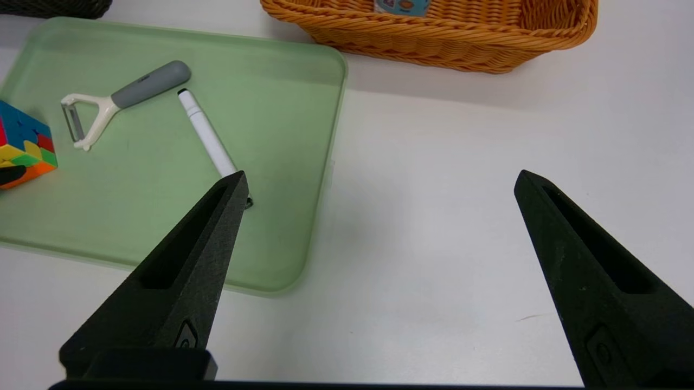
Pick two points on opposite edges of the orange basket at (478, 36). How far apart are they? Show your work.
True size ≈ 25.5 cm
Edge pixels: (312, 36), (589, 36)
Apparent size = 589 - 312 = 277 px
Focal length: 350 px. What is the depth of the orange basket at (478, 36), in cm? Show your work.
Depth = focal length * true size / apparent size = 350 * 25.5 / 277 = 32.2 cm
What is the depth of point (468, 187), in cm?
34.3
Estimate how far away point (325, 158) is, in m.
0.358
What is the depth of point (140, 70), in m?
0.402
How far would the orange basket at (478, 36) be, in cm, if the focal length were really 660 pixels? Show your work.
Depth = focal length * true size / apparent size = 660 * 25.5 / 277 = 60.8 cm
